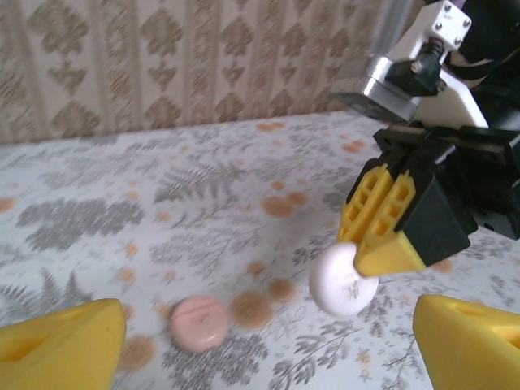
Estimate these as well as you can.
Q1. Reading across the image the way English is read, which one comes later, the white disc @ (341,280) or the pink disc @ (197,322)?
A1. the white disc

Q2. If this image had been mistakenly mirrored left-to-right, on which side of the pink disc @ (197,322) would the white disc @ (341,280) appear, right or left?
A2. left

